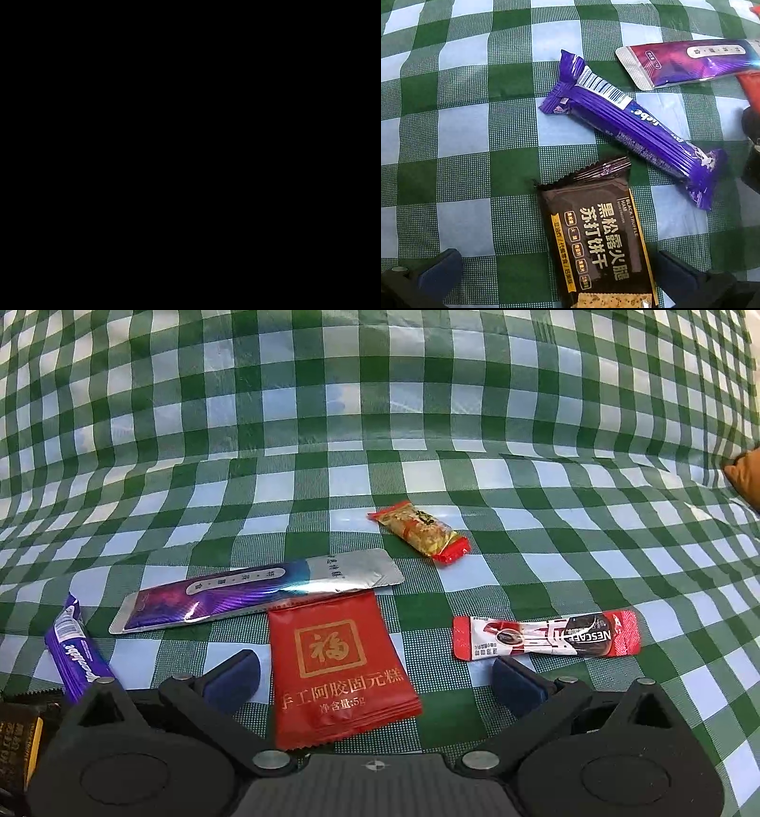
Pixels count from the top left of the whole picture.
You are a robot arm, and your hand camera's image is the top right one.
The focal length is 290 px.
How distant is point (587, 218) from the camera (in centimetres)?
12.1

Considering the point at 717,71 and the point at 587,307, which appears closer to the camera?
the point at 587,307

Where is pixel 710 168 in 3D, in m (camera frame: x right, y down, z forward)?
(0.071, 0.006, 0.137)

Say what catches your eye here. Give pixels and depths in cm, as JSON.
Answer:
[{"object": "black cracker packet", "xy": [599, 252], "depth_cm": 11.6}, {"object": "purple bar", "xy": [630, 125], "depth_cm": 13.7}]

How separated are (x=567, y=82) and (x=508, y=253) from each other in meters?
0.09

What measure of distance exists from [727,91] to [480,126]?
149mm

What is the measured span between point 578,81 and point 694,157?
0.228 ft

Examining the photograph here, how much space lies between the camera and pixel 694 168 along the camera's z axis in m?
0.14

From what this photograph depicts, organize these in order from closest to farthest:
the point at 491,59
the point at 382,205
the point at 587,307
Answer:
the point at 587,307 < the point at 382,205 < the point at 491,59

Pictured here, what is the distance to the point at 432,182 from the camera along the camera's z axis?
0.452 feet

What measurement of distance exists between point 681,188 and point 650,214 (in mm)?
22

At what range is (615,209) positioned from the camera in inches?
4.85

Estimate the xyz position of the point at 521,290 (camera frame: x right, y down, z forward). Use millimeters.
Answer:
(-22, 62, 121)

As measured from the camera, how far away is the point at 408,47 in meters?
0.17

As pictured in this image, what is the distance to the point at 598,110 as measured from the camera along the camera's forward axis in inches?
5.46

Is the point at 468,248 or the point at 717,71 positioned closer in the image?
the point at 468,248

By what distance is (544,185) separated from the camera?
130mm

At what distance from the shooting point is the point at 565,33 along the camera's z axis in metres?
0.17
